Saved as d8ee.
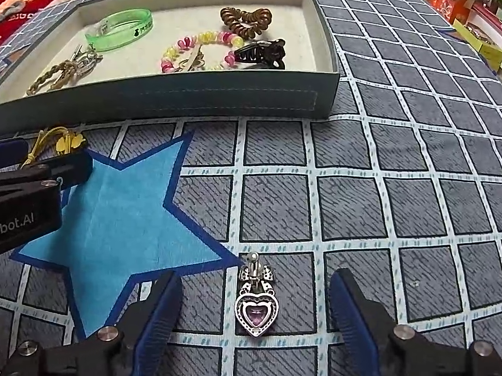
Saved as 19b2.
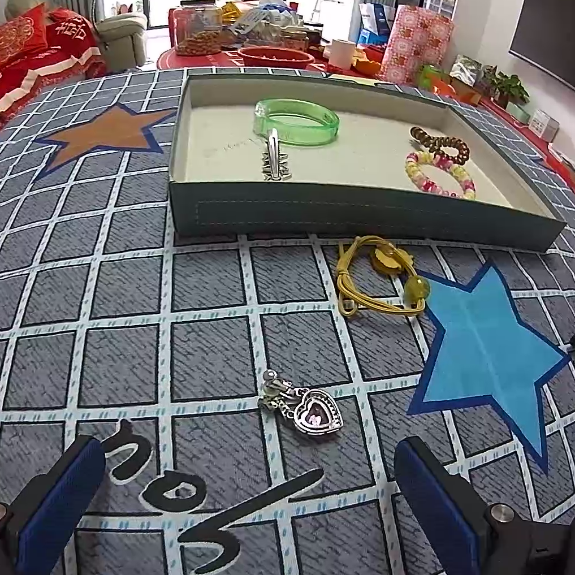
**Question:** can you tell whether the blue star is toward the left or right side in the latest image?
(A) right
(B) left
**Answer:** A

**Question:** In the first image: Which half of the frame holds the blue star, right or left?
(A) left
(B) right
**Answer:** A

